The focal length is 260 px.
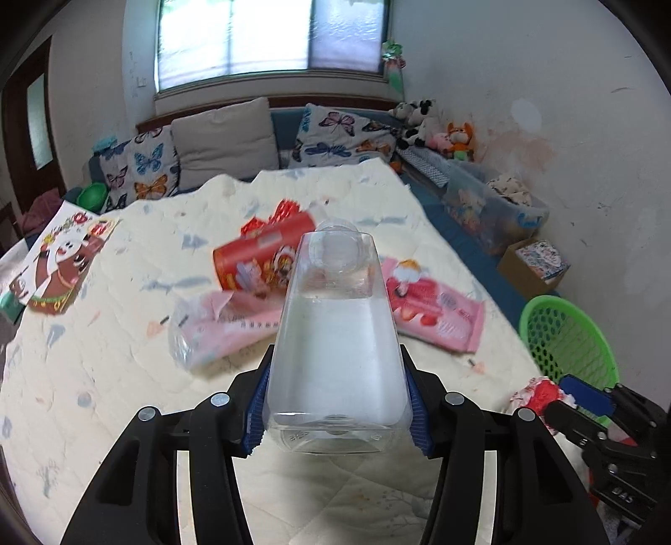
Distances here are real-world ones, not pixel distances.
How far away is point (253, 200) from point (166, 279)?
219 mm

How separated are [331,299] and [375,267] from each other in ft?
0.13

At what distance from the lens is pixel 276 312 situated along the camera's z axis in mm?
220

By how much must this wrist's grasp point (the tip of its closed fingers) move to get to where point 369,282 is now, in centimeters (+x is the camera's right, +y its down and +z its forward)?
(1.8, -3.6, 0.1)

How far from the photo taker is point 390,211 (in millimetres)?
426

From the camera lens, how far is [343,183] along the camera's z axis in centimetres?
48.5

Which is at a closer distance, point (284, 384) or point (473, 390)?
point (284, 384)

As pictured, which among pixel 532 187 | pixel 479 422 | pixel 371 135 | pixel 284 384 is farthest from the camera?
pixel 371 135

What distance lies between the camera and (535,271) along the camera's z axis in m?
0.67

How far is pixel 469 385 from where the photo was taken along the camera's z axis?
0.21 meters

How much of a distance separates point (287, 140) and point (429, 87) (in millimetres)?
1029

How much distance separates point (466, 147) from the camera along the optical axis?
44.31 inches

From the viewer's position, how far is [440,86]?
117.4cm

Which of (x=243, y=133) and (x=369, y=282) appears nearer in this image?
(x=369, y=282)

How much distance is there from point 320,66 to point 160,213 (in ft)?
7.14

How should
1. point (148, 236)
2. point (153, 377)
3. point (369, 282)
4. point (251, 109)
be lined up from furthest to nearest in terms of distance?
point (251, 109), point (148, 236), point (153, 377), point (369, 282)

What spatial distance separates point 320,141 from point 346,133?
15.9 cm

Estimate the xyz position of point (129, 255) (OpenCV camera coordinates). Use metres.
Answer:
(-0.332, -0.049, 0.318)

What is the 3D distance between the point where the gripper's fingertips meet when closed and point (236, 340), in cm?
9.7

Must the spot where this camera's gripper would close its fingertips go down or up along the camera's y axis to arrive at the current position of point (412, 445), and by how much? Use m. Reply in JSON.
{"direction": "down", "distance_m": 0.093}

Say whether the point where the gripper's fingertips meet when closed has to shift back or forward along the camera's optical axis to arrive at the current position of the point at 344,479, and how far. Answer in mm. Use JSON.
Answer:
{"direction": "forward", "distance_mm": 21}

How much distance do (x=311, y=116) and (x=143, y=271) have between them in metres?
1.37

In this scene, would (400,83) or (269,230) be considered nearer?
(269,230)

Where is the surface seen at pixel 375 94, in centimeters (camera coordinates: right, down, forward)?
(36.0, -168.7, 180.4)

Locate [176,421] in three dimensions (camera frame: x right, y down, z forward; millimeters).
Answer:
(-53, 46, 66)

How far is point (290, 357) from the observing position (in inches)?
3.71

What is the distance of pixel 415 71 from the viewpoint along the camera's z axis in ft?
4.40
